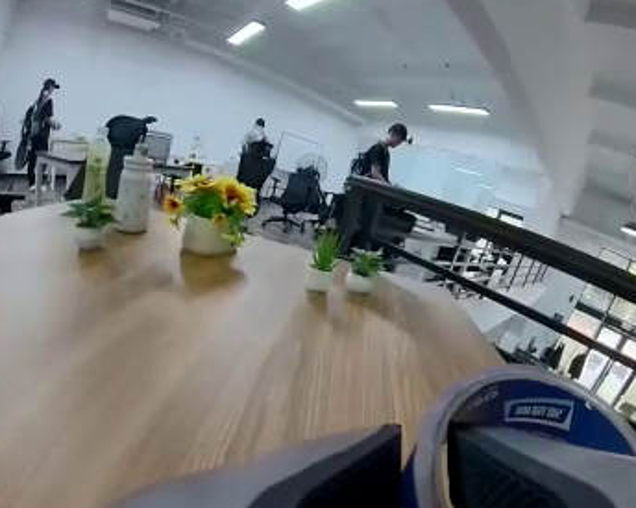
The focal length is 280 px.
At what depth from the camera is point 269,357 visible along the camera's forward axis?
33.9 cm

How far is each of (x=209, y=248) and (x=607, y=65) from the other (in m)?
4.602

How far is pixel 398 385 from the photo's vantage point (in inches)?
12.54

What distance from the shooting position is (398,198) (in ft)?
3.543

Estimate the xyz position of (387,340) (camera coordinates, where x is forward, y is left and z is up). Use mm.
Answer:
(428, -106, -141)

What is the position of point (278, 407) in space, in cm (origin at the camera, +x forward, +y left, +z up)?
(26.3, 4.7, -14.8)

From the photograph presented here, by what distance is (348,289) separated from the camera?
24.29 inches

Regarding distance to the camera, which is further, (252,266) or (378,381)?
(252,266)

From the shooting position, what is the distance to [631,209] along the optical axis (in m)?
3.091

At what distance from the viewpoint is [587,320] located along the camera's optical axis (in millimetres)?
3971

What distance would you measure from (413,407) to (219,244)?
496mm

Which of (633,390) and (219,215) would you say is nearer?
(219,215)

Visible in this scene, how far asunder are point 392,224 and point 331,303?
123.3 cm

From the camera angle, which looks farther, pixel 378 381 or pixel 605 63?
pixel 605 63

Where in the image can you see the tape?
(524, 418)

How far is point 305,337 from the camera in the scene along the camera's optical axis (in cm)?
40.1

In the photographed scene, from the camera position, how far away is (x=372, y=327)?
1.519 feet

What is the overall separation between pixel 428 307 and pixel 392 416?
0.390 metres
